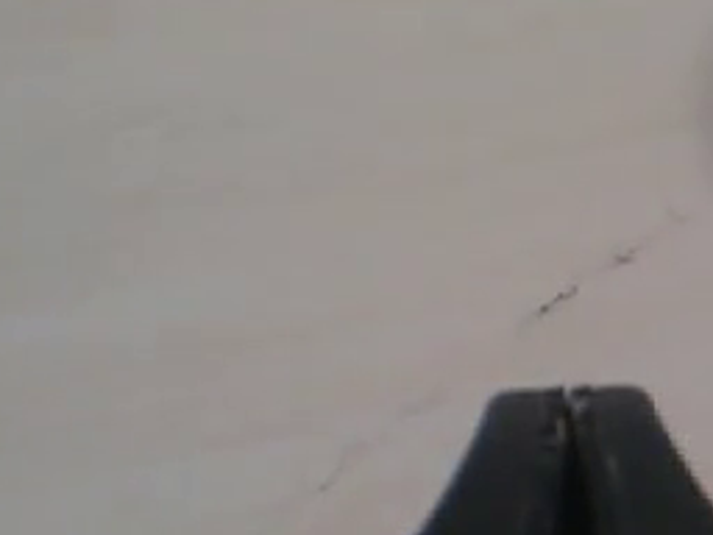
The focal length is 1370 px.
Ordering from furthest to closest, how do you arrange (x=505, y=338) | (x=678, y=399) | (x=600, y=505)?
(x=505, y=338)
(x=678, y=399)
(x=600, y=505)

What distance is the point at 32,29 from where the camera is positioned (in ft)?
1.96

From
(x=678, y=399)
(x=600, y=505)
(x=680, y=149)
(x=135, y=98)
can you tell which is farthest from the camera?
(x=135, y=98)

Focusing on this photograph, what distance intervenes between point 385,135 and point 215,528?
15.9cm

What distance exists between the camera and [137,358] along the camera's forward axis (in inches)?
16.45

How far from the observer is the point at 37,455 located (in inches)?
15.73

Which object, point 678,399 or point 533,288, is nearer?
point 678,399

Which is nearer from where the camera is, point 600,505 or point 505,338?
point 600,505

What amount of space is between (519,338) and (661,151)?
86 mm

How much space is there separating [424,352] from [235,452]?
0.184 feet

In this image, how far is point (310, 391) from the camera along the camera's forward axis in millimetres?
387

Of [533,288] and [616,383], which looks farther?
[533,288]

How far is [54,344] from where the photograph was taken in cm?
43.4

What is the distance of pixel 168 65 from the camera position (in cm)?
54.3

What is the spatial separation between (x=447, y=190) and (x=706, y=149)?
83mm

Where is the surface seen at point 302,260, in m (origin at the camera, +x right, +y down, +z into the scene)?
(-0.016, -0.002, 0.431)

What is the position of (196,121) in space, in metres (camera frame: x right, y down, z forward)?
(-0.058, -0.053, 0.508)

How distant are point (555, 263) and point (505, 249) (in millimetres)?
17

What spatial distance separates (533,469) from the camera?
10.0 centimetres

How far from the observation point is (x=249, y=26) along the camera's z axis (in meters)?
0.55

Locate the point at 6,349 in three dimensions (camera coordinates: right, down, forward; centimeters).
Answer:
(-10.3, 2.3, 43.8)

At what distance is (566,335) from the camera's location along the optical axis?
0.37 meters

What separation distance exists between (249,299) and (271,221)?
0.119 feet
